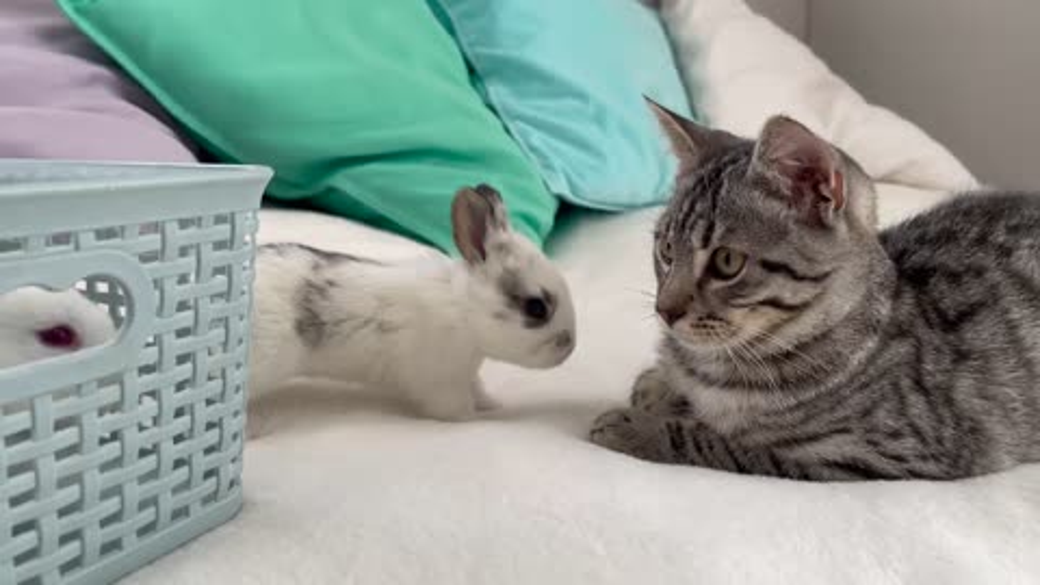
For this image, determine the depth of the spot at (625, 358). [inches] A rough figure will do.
About 37in.
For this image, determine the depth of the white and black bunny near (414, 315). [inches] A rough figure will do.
About 33in.
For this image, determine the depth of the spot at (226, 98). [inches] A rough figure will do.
About 40in.
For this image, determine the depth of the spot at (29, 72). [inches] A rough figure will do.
About 38in.
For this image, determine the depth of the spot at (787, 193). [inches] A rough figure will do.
About 31in.
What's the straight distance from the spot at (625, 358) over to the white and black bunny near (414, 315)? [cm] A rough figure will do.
About 14cm.
